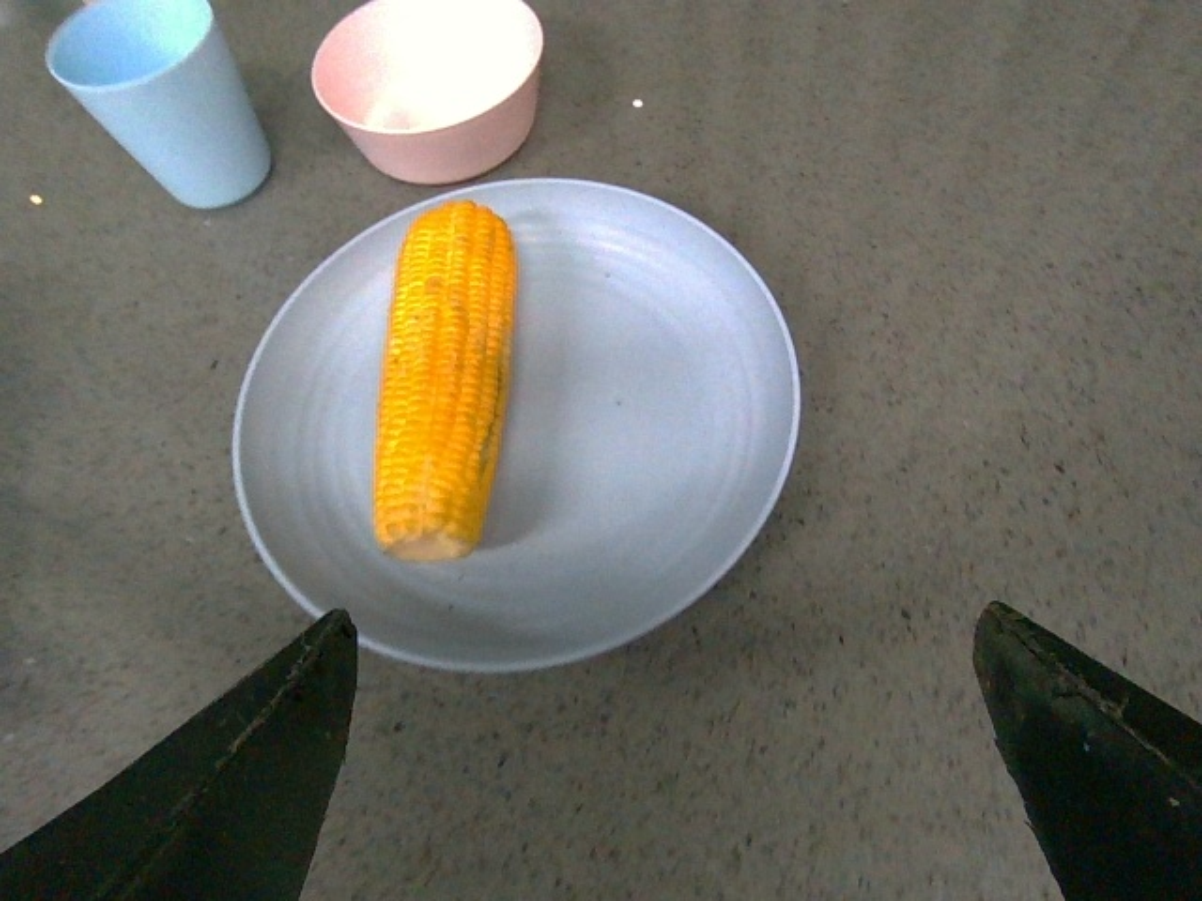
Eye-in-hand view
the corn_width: 1.9 inches
